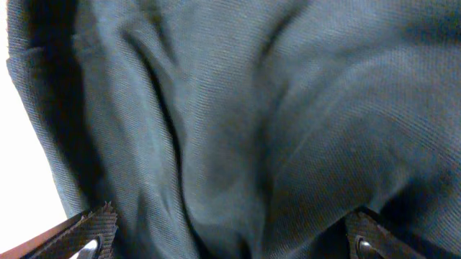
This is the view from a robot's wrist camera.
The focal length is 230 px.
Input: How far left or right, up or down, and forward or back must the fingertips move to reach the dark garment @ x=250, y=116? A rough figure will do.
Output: The dark garment is 1 cm right, 4 cm up and 1 cm forward.
